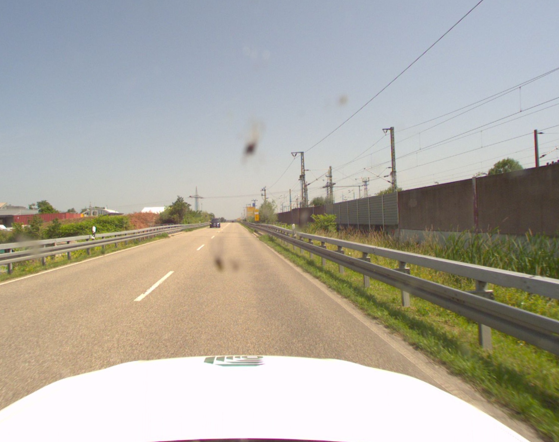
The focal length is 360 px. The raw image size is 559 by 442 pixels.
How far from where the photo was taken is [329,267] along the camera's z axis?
12373 mm

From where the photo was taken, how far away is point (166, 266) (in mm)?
11852

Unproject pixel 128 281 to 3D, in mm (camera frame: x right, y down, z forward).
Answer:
(-3932, 1538, 8902)

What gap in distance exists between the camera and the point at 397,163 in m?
52.0

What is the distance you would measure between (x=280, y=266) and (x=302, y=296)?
4.71m

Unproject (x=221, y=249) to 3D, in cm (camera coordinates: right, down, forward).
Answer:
(-318, 149, 1874)

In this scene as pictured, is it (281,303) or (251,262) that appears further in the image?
(251,262)

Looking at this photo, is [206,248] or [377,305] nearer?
[377,305]

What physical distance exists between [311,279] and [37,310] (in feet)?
20.0

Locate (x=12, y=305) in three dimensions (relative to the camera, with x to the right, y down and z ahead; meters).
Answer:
(-4.91, 1.54, 6.03)

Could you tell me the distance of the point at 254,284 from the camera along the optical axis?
8757 millimetres

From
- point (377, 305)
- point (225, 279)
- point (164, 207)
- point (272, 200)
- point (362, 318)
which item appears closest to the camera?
point (362, 318)

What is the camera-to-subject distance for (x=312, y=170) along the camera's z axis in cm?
5079

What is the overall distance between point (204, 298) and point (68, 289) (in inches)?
132

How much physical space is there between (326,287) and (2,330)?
20.4 ft

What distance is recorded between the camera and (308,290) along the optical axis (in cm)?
790

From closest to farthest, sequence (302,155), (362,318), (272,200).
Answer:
(362,318) < (302,155) < (272,200)

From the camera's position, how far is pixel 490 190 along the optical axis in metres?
15.2

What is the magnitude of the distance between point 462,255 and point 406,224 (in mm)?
11801

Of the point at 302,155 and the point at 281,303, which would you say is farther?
the point at 302,155

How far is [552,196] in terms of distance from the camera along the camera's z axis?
12.6 metres

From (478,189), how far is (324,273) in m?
9.27

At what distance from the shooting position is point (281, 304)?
6.62 meters
